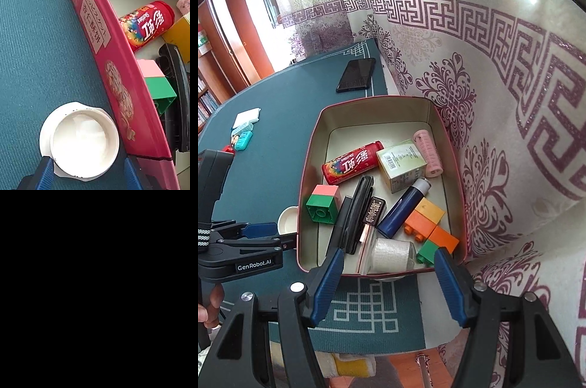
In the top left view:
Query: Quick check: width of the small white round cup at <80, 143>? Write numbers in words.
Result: Six centimetres
